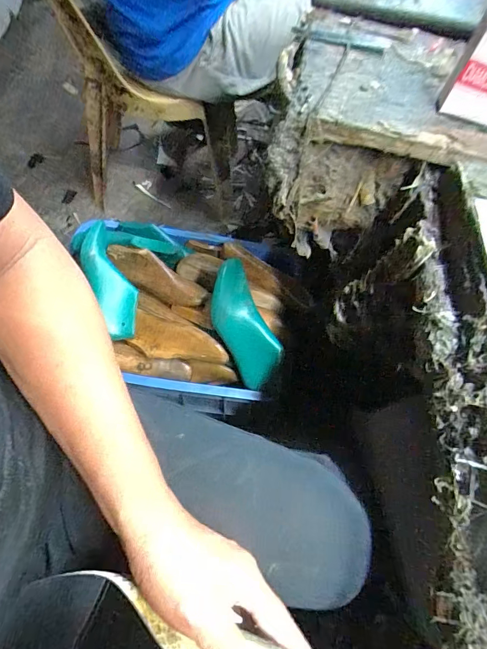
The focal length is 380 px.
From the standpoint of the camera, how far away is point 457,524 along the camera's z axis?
0.266 m

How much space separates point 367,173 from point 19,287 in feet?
1.232

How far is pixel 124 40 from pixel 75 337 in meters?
0.772

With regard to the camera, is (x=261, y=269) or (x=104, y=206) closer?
(x=261, y=269)

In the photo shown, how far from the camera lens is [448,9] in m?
0.515

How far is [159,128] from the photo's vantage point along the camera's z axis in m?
1.347

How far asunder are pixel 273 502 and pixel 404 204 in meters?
0.340

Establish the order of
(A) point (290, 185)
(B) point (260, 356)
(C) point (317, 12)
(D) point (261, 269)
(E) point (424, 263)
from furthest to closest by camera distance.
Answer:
(D) point (261, 269), (B) point (260, 356), (C) point (317, 12), (A) point (290, 185), (E) point (424, 263)

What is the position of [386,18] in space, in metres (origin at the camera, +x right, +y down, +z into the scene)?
(0.185, -0.396, 0.498)

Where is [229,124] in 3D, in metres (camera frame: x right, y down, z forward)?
(-0.037, -0.531, 1.020)

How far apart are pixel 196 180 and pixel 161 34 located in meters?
0.557

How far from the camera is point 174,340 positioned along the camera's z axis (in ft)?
2.278

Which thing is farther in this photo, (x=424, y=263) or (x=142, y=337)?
(x=142, y=337)

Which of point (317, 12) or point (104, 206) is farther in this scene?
point (104, 206)

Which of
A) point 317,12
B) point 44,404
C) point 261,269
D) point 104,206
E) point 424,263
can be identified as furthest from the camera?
point 104,206

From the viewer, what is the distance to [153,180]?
126.5 centimetres

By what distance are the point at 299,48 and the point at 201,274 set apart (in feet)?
1.320

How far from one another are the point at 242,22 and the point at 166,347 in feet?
2.224

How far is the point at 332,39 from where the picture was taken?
0.455 meters

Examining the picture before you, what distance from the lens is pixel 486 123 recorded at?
0.399 m

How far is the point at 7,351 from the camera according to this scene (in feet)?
0.965

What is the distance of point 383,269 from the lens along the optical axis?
44.1cm

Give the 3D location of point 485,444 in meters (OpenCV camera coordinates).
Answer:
(0.167, 0.083, 0.265)
